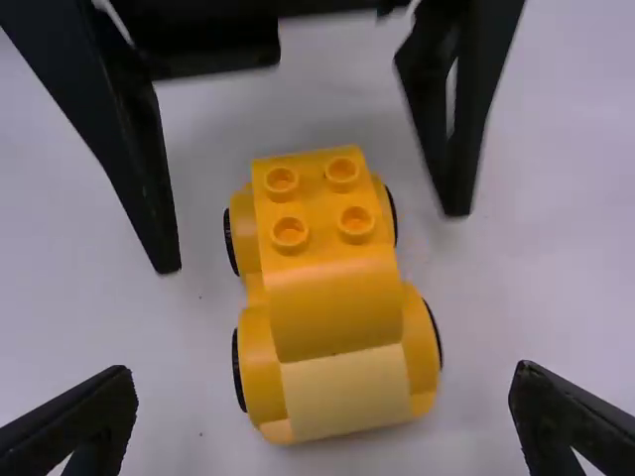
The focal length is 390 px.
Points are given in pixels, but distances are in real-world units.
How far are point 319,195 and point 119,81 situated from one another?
6.3cm

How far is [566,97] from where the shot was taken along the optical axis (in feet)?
0.673

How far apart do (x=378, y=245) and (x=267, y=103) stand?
146 millimetres

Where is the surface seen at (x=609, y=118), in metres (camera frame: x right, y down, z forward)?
(0.148, -0.063, 0.196)

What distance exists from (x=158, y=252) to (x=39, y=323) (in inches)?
3.04

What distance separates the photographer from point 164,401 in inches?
5.13

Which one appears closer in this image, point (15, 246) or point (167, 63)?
point (167, 63)

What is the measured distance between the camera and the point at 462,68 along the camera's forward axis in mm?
115

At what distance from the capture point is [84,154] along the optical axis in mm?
195

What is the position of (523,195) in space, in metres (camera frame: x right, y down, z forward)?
(0.091, -0.021, 0.171)

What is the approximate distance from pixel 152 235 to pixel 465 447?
11.3 centimetres

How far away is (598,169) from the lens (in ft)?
0.583

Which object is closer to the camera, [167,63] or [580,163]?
[167,63]

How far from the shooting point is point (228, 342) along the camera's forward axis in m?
0.140

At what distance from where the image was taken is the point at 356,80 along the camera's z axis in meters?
0.219

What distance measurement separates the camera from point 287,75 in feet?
0.734

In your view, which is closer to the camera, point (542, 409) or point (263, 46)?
point (542, 409)

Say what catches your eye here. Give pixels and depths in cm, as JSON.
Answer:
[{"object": "yellow top block", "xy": [332, 288], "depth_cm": 9.1}]
